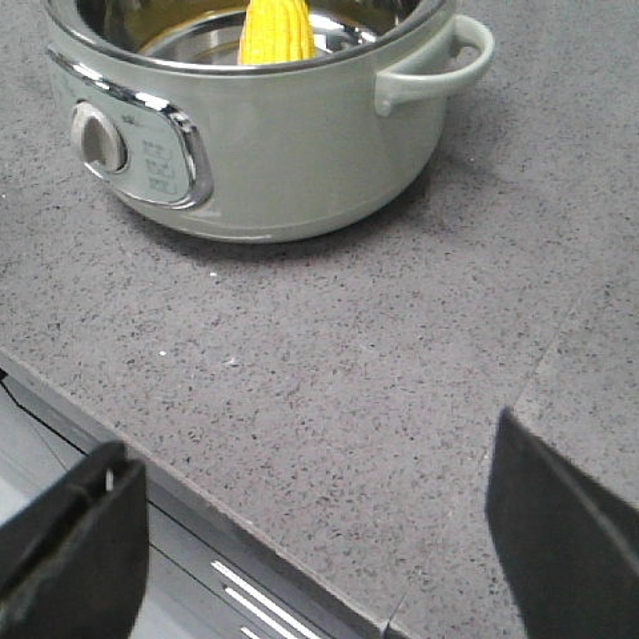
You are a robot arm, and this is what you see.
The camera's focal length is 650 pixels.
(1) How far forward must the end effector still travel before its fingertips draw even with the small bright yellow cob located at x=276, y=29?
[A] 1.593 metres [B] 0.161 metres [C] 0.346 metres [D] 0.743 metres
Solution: C
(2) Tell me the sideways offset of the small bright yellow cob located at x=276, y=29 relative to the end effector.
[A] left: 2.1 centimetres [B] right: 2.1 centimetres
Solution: A
